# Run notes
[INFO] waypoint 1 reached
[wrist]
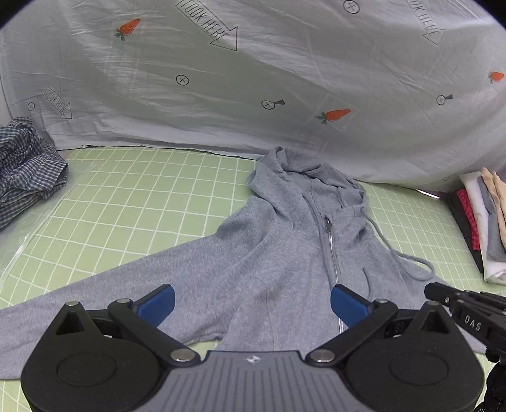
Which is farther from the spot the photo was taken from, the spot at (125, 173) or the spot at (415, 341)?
spot at (125, 173)

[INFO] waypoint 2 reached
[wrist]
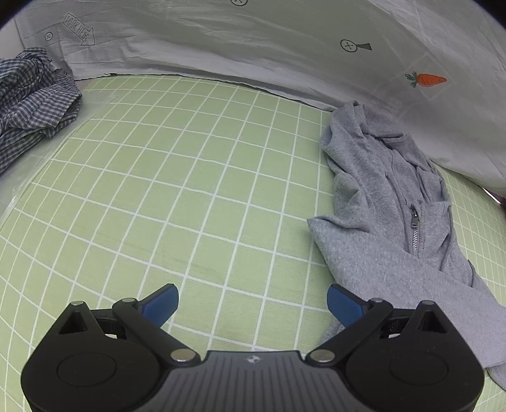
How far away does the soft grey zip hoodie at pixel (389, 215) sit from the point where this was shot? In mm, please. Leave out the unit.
259

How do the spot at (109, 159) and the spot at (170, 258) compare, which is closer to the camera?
spot at (170, 258)

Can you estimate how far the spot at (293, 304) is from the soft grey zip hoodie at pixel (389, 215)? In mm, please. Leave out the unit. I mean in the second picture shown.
164

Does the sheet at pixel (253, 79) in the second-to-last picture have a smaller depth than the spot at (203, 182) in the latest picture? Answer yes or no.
No

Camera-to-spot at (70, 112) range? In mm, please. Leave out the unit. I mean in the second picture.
280

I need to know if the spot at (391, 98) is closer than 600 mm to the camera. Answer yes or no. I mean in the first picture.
Yes

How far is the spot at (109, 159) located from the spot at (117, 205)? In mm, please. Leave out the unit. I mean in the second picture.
78

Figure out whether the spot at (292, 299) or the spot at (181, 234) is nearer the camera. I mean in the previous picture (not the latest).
spot at (292, 299)

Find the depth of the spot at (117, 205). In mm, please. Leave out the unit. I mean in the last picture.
235

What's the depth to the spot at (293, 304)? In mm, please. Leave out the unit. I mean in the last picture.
216

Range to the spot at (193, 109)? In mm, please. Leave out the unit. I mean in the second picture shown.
322

